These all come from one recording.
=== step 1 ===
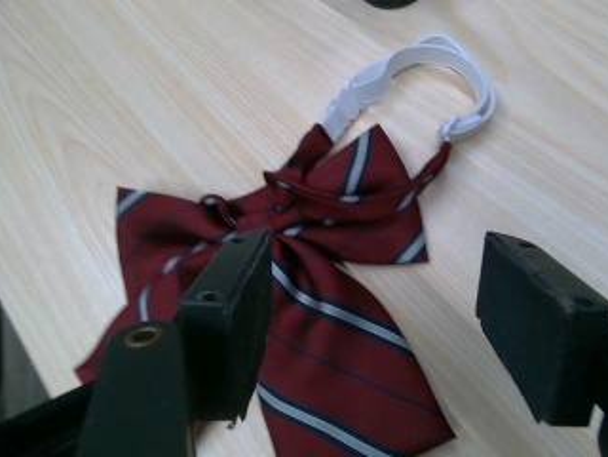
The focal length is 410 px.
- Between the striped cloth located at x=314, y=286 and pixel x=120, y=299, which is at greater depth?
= pixel x=120, y=299
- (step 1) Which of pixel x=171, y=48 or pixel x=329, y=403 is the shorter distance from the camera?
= pixel x=329, y=403
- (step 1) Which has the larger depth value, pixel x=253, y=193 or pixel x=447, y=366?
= pixel x=253, y=193
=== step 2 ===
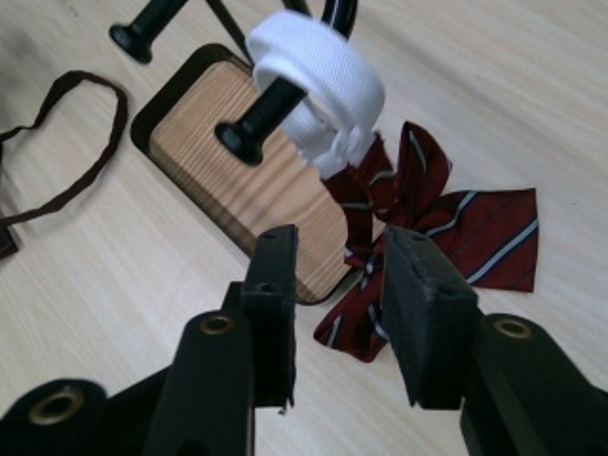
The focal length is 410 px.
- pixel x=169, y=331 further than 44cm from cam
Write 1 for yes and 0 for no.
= 0
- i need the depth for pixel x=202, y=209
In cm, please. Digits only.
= 29.1
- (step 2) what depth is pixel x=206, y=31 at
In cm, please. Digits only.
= 34.8
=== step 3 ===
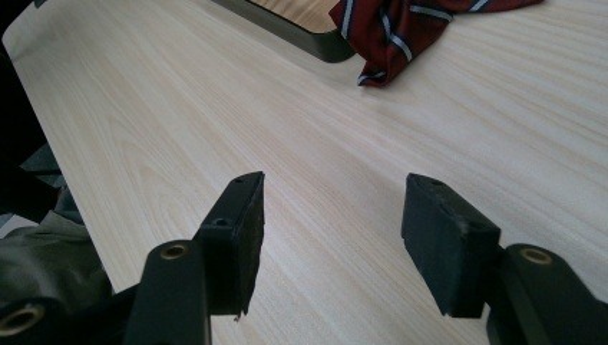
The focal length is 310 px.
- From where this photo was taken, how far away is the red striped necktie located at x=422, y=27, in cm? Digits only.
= 19.1
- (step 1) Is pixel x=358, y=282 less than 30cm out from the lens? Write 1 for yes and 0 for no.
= 1
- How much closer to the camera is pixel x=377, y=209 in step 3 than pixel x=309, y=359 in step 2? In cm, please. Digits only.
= 8.6
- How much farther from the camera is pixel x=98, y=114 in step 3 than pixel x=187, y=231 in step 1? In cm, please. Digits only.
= 14.3
